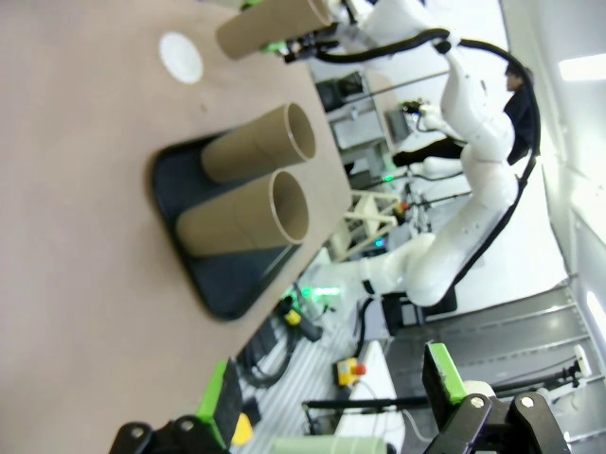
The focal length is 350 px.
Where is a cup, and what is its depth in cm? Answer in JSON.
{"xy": [276, 141], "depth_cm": 42.6}
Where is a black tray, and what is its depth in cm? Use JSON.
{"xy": [230, 281], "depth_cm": 50.9}
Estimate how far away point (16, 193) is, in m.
0.245
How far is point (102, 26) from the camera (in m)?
0.348
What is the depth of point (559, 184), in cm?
334.4
